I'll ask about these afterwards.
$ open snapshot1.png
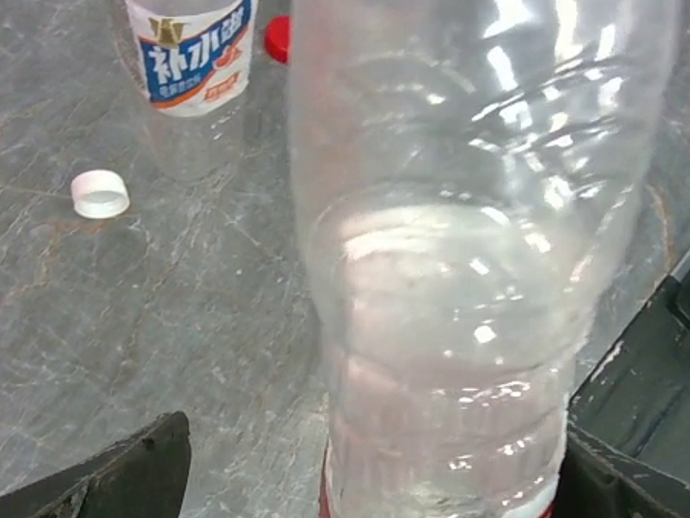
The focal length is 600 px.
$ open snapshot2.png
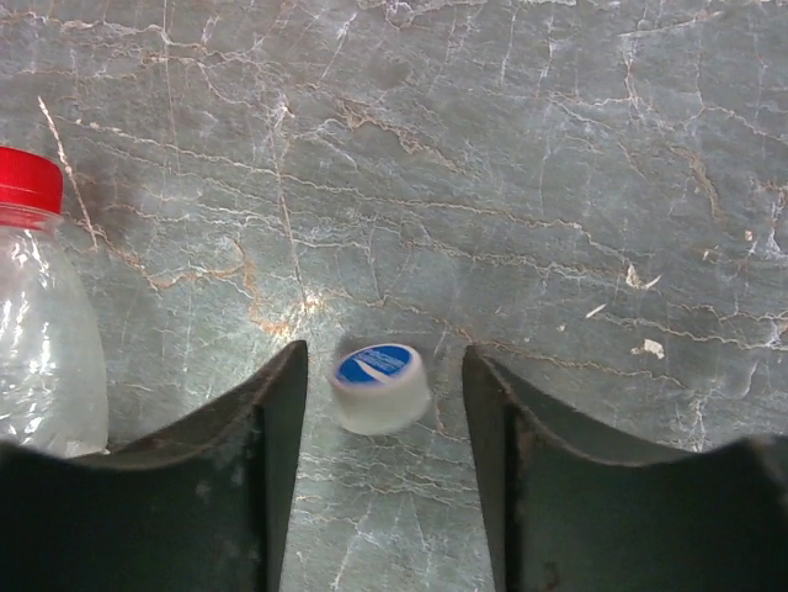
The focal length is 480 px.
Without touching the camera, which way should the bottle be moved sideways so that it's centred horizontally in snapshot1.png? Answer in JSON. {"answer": "left"}
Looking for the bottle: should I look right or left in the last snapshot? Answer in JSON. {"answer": "left"}
